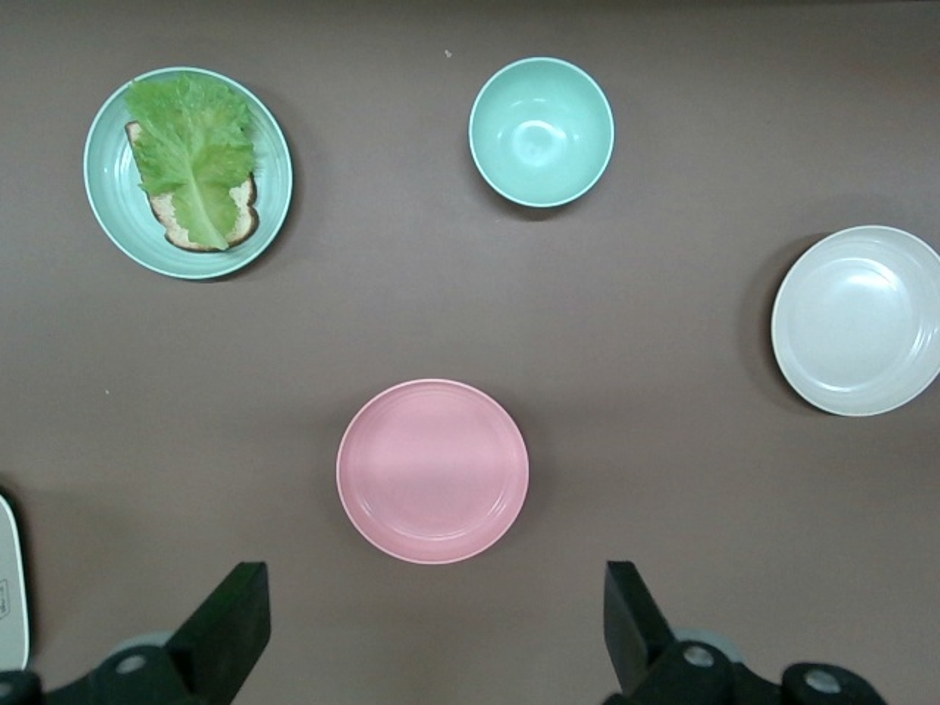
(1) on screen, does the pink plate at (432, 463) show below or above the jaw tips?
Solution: above
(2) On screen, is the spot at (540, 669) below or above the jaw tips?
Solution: below
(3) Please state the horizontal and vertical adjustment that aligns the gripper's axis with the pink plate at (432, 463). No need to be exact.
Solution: 4 centimeters to the left, 9 centimeters down
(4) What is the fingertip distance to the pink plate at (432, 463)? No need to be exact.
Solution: 45 centimeters
